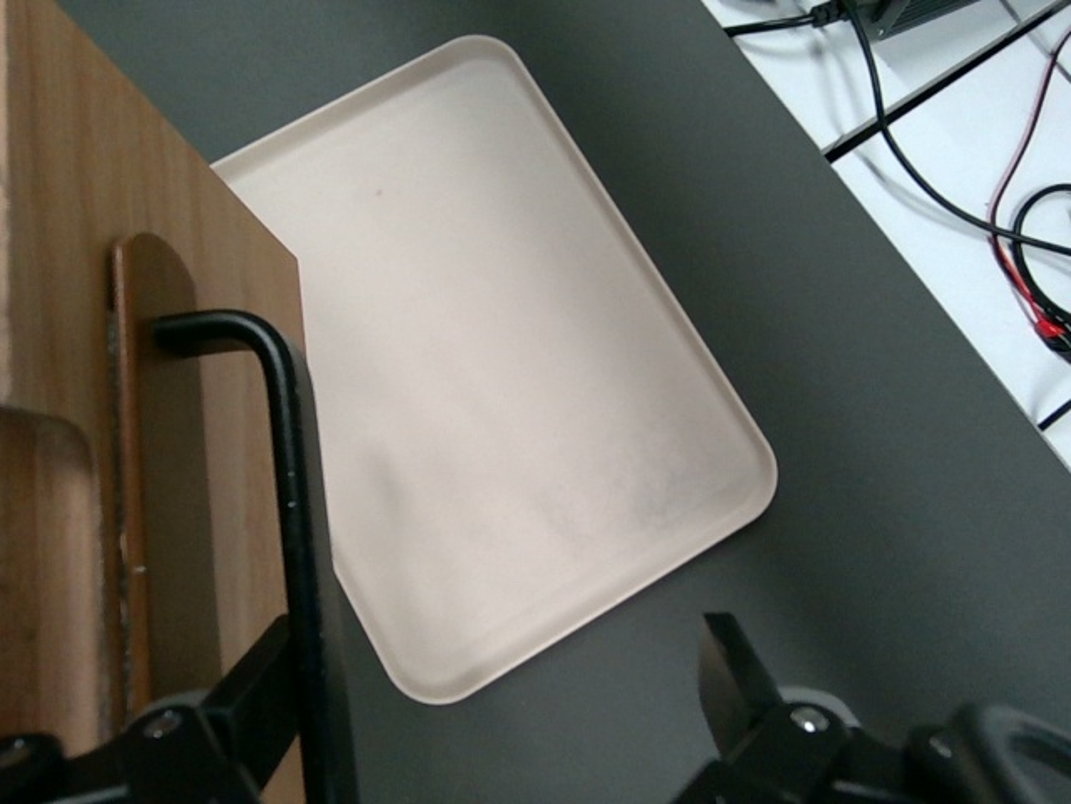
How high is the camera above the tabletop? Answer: It's 0.414 m up.
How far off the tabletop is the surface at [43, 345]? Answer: Its height is 0.291 m.
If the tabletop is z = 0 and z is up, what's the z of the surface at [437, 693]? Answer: It's 0.000 m up.
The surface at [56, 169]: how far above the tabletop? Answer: It's 0.287 m up.
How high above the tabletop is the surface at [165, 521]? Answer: Its height is 0.265 m.
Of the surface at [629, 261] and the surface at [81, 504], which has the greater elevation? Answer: The surface at [81, 504] is higher.
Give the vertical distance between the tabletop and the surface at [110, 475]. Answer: Its height is 0.276 m.
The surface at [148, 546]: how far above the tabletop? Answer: It's 0.272 m up.
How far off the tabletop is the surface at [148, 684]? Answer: It's 0.276 m up.
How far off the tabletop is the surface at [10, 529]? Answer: It's 0.281 m up.
